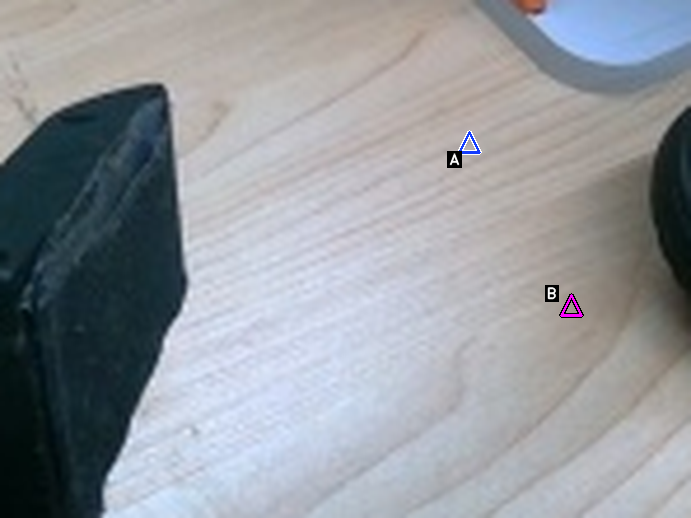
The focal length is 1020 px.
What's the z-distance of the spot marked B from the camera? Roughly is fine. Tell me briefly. Looks like 244 mm.
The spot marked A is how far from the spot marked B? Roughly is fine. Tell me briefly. Straight line: 57 mm.
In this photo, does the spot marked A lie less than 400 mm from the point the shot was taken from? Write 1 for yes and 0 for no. 1
